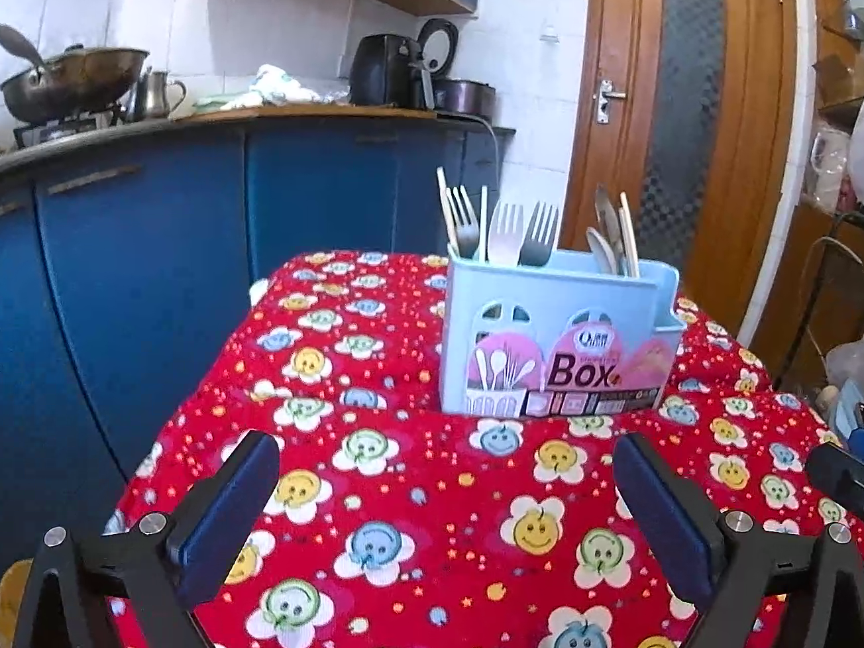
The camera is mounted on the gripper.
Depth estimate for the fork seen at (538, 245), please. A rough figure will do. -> 30 centimeters
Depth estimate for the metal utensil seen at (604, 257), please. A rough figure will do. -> 29 centimeters
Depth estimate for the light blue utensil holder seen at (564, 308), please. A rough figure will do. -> 26 centimeters
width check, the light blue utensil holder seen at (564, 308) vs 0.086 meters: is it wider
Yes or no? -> Yes
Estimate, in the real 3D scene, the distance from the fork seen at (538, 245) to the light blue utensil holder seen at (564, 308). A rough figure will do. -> 7 centimeters
